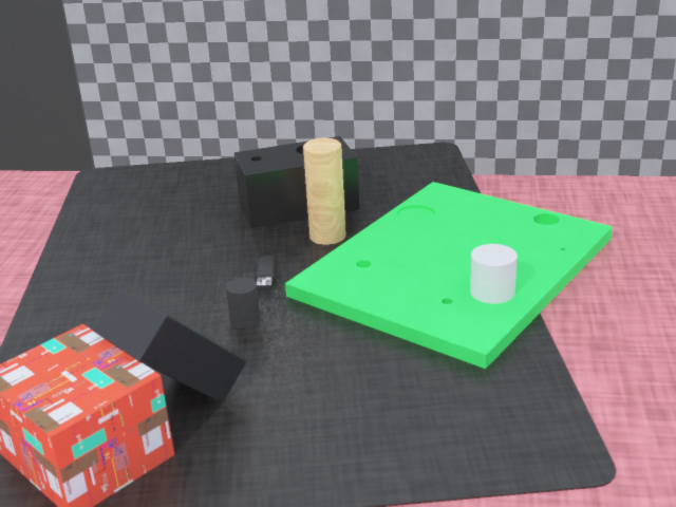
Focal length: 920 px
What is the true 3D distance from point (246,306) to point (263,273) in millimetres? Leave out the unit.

68

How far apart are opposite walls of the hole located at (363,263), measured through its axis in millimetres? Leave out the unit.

12

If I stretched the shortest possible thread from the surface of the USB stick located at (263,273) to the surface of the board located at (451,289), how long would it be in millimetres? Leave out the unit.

15

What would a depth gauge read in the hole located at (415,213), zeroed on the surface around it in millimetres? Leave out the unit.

3

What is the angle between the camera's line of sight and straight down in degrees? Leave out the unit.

61

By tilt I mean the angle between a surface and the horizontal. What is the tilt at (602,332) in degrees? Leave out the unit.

0

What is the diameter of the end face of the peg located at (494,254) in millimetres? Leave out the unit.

33

